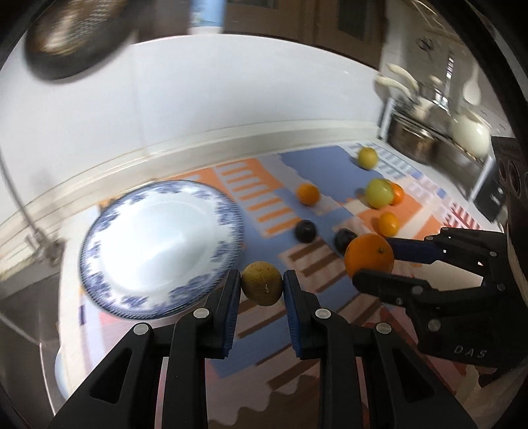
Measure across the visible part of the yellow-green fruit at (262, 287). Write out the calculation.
Physical size ≈ 2.8 cm
Opposite edges: (262, 261), (262, 305)
Apparent size = 305 - 261 = 44 px
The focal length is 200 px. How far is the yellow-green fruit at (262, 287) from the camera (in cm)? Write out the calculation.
Distance from the camera = focal length × physical size / apparent size = 200 × 2.8 / 44 = 12.7 cm
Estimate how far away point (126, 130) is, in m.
0.248
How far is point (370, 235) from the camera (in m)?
0.140
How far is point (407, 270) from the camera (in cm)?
20.5
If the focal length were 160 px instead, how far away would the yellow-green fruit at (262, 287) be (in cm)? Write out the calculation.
Distance from the camera = focal length × physical size / apparent size = 160 × 2.8 / 44 = 10.2 cm
